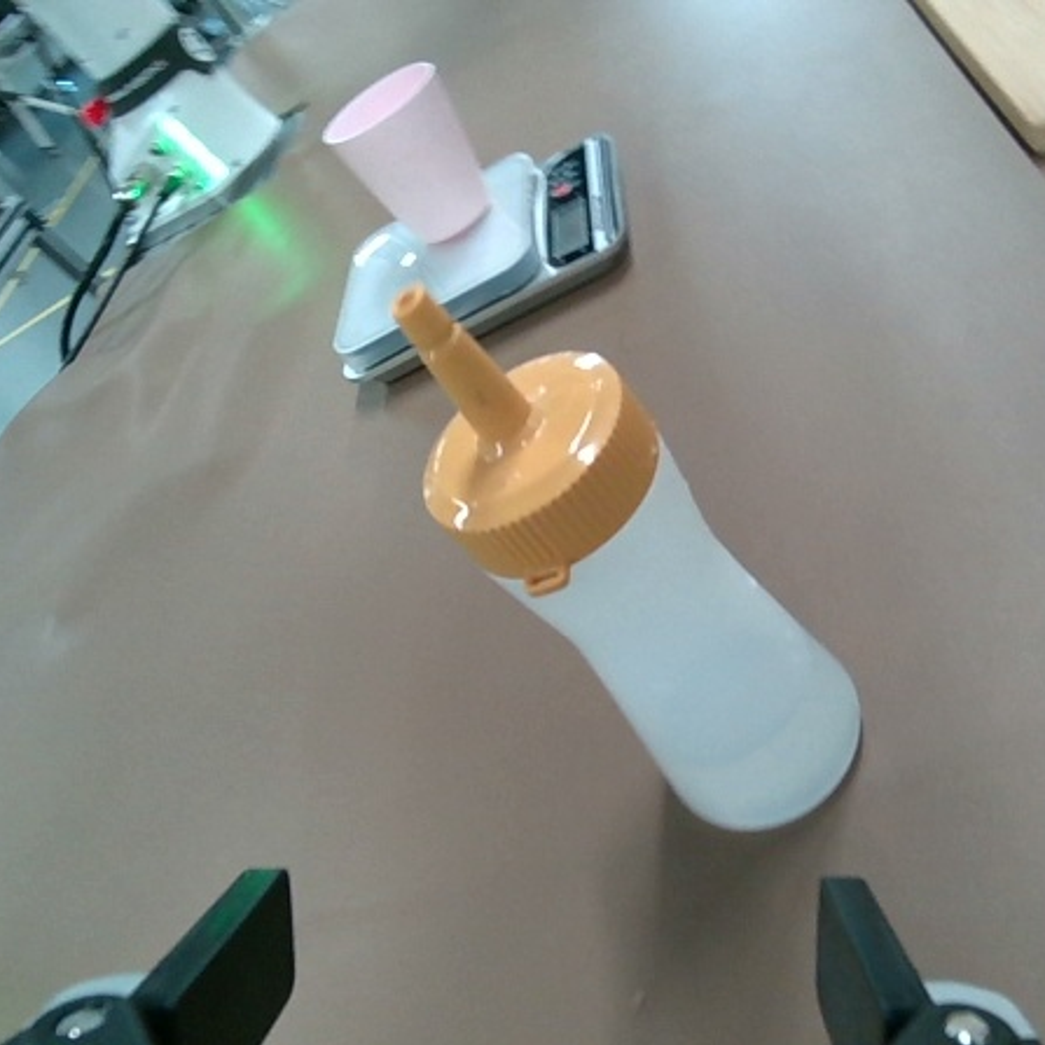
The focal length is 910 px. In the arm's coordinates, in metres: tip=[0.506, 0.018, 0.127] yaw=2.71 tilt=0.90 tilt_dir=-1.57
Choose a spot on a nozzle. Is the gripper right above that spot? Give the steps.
Nozzle: at (464, 368)
Where the gripper would land: (799, 1025)
Offset right in the image ≈ 0.002 m
Offset up in the image ≈ 0.093 m
Image right, in the arm's axes = (cos(yaw), sin(yaw)) = (cos(2.71), sin(2.71)) = (-0.908, 0.418)
Image up, in the arm's axes = (-sin(yaw), cos(yaw)) = (-0.418, -0.908)
Move = offset right × image right + offset up × image up = 0.002 × (-0.908, 0.418) + 0.093 × (-0.418, -0.908) = (-0.041, -0.084) m
New position = tip + move = (0.506, 0.018) + (-0.041, -0.084) = (0.465, -0.066) m
Distance to move = √((-0.041)² + (-0.084)²) = 0.093 m
Lined up (within 0.02 m)? 0.093 ≥ 0.02, so no
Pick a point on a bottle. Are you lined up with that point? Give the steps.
Bottle: at (557, 485)
Where the gripper would land: (799, 1025)
Offset right in the image ≈ 0.015 m, after correcting for the viewing angle (in raw pixels, the point is left of the landing spot)
Offset up in the image ≈ 0.071 m
Image right, in the arm's axes = (cos(yaw), sin(yaw)) = (cos(2.71), sin(2.71)) = (-0.908, 0.418)
Image up, in the arm's axes = (-sin(yaw), cos(yaw)) = (-0.418, -0.908)
Move = offset right × image right + offset up × image up = 0.015 × (-0.908, 0.418) + 0.071 × (-0.418, -0.908) = (-0.043, -0.058) m
New position = tip + move = (0.506, 0.018) + (-0.043, -0.058) = (0.463, -0.040) m
Distance to move = √((-0.043)² + (-0.058)²) = 0.072 m
Lined up (within 0.02 m)? 0.072 ≥ 0.02, so no
